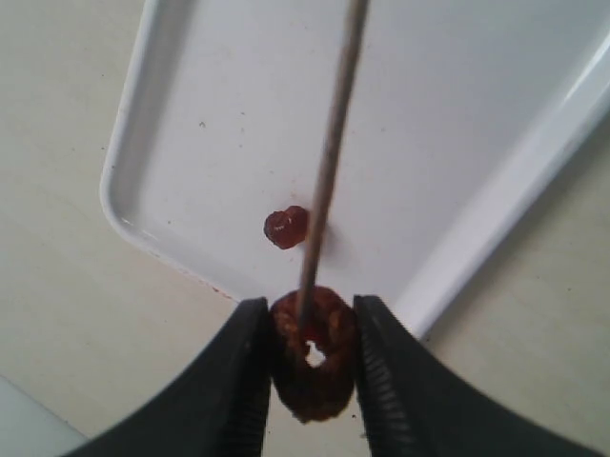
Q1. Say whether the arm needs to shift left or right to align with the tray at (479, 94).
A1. Right

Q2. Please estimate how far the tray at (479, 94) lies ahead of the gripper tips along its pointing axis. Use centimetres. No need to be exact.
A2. 10 cm

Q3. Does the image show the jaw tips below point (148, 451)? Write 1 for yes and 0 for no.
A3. 0

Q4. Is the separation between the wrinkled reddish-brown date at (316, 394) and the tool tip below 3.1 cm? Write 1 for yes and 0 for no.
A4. 1

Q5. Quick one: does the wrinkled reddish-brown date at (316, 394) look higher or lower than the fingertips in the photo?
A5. Lower

